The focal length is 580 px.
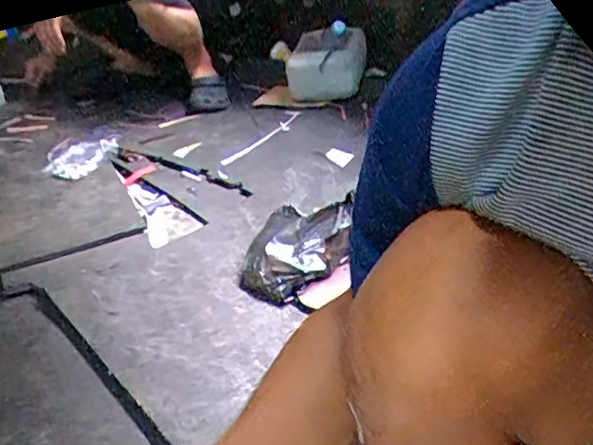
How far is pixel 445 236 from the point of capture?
24.9 cm

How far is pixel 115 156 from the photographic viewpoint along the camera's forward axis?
125.2cm

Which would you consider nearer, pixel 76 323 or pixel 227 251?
pixel 76 323

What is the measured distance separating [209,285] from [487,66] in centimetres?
75.1

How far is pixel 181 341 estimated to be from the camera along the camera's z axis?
2.753 ft

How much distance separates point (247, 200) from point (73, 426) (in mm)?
507

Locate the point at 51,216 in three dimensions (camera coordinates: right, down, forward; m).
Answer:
(-0.467, -0.011, 1.106)

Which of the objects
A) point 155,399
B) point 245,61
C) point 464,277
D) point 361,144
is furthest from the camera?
point 245,61

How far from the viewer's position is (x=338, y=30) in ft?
4.364

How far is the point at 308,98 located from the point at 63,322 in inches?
30.01

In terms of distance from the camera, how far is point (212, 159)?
48.28 inches

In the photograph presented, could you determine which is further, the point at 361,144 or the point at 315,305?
the point at 361,144

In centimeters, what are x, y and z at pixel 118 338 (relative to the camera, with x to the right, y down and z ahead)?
(-25.4, 16.5, 82.5)

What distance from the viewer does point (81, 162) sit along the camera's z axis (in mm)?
1244

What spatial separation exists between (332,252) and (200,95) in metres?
0.709

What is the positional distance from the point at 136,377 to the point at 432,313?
61.9 centimetres

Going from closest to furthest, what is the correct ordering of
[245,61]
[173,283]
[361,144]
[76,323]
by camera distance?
[76,323]
[173,283]
[361,144]
[245,61]

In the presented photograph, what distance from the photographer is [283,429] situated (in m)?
0.373

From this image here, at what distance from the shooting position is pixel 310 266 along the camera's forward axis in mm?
916

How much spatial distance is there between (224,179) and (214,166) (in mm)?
51

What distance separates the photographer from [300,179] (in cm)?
111.6

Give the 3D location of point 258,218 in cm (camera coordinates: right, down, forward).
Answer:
(-6.9, -0.7, 104.6)

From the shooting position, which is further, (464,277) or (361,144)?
(361,144)
